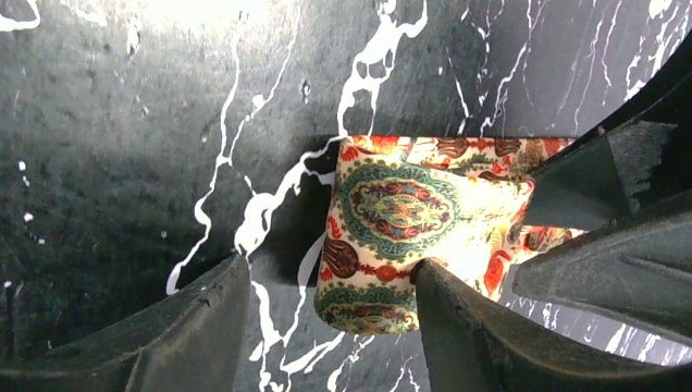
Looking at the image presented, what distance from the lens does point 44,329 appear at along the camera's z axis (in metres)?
0.118

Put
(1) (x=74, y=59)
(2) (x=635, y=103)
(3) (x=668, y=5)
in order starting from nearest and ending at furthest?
1. (1) (x=74, y=59)
2. (2) (x=635, y=103)
3. (3) (x=668, y=5)

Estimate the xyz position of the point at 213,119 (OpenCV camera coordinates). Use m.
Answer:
(-0.036, -0.021, 0.129)

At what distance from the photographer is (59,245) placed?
0.115 metres

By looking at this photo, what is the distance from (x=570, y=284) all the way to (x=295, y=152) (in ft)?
0.334

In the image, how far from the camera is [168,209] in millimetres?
129

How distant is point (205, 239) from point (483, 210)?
0.088 meters

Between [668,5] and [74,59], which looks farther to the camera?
[668,5]

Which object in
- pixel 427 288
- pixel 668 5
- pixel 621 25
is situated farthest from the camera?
pixel 668 5

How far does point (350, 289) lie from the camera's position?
145mm

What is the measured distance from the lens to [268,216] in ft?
0.492

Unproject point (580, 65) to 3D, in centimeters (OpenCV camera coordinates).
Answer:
(11.5, -6.4, 23.3)

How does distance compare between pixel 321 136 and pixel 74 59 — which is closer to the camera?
pixel 74 59

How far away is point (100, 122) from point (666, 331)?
0.183m

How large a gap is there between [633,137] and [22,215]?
0.208m

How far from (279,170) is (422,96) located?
63 mm

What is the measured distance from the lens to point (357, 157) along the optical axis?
0.136m

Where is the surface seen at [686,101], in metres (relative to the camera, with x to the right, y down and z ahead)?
(0.129, -0.036, 0.181)

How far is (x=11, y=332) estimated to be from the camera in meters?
0.114

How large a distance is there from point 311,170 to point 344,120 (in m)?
0.020

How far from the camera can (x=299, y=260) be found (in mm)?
163

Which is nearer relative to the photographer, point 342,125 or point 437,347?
point 437,347

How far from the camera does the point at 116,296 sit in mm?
128
